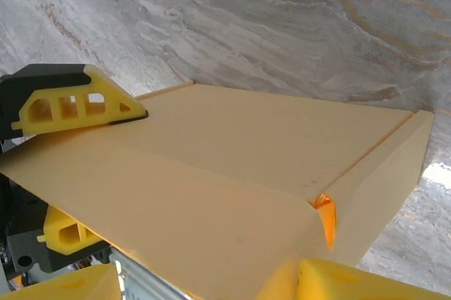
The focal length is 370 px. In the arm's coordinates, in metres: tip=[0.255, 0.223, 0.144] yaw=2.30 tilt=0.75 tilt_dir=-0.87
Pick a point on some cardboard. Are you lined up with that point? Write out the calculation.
Cardboard: pixel (200, 189)
Spot straight below the gripper: (389, 128)
Offset right in the picture ≈ -0.023 m
Offset up in the picture ≈ 0.007 m (measured in the arm's xy plane; from this camera angle, the point appears below the landing spot)
Picture right, in the arm's axes = (cos(yaw), sin(yaw)) = (cos(2.30), sin(2.30)) = (-0.666, 0.746)
Picture up, in the arm's axes = (-sin(yaw), cos(yaw)) = (-0.746, -0.666)
Move = offset right × picture right + offset up × picture up = -0.023 × (-0.666, 0.746) + 0.007 × (-0.746, -0.666) = (0.010, -0.022) m
New position = tip + move = (0.255, 0.223) + (0.010, -0.022) = (0.265, 0.201) m
Distance to move = √(0.010² + (-0.022)²) = 0.024 m
Lined up (within 0.02 m)? 0.024 ≥ 0.02, so no
